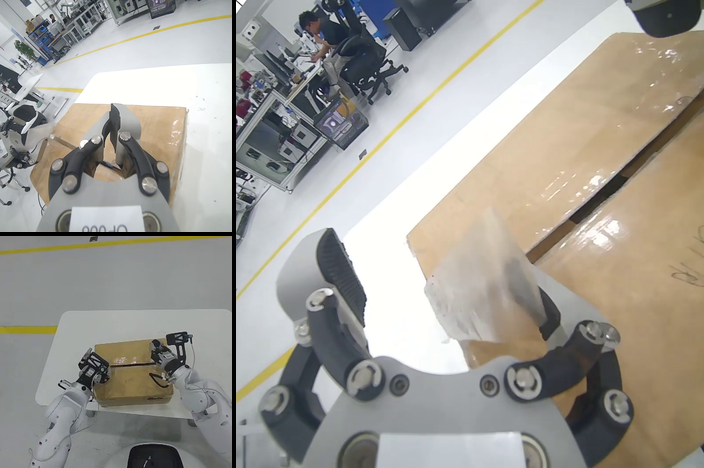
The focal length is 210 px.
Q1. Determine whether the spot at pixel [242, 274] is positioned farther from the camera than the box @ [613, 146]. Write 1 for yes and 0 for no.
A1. 1

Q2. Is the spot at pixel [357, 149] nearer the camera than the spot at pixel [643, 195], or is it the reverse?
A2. The spot at pixel [643, 195].

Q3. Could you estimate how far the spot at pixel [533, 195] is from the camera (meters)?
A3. 0.19 metres.

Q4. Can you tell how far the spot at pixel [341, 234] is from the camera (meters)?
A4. 1.74 metres.

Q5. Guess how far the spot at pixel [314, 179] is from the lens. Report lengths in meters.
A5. 2.61 metres.

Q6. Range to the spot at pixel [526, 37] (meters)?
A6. 1.74 metres.

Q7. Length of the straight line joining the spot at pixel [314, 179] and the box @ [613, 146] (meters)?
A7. 3.36 metres.

